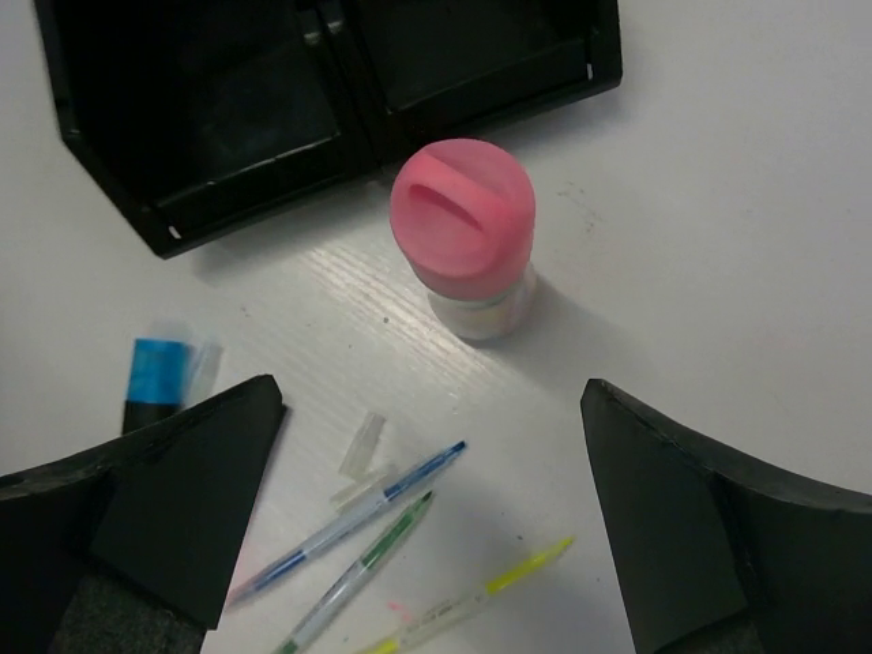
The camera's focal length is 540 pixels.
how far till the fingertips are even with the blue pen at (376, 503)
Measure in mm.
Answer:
Something like 18 mm.
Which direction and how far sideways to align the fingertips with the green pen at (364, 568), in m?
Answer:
0.034 m to the left.
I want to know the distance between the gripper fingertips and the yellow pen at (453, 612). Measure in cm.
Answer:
The yellow pen at (453, 612) is 15.2 cm away.
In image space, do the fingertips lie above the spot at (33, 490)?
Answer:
Yes.
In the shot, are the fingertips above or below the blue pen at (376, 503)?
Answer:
The fingertips appear above the blue pen at (376, 503) in the shot.
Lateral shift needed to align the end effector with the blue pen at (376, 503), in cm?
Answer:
About 2.9 cm to the left.
